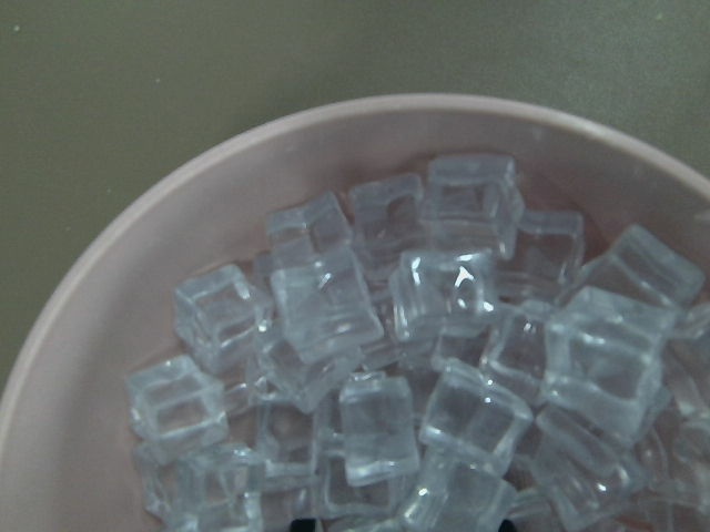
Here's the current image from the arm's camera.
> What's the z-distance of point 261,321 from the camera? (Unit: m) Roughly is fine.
Approximately 0.16m
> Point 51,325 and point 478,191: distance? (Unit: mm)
Approximately 112mm
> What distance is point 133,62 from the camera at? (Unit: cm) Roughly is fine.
Approximately 23cm
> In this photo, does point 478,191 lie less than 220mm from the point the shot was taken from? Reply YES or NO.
YES
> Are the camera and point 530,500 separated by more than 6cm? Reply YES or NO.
YES
